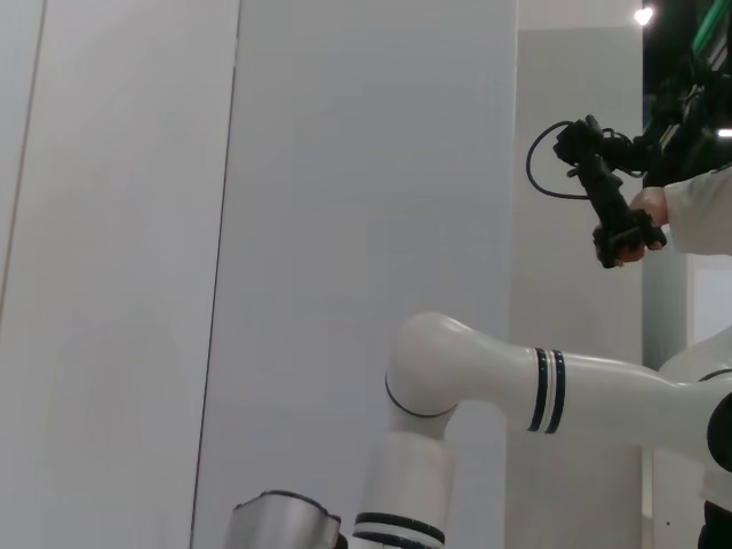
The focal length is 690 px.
**Camera distance of the point at (138, 262)? No need to be exact.**
About 0.7 meters from the camera.

**how far away is the point at (536, 442) from the camera in this shot
No need to be exact.**
It's about 1.9 meters away.

**Could you estimate how far the point at (609, 20) is from the camera? No need to be exact.**
1.9 meters, roughly.

**What is the distance between the camera and the point at (547, 286)? No need to be exact.**
I'd estimate 1.8 meters.

**What's farther from the viewpoint: the point at (579, 493) or the point at (110, 508)?**
The point at (579, 493) is farther.

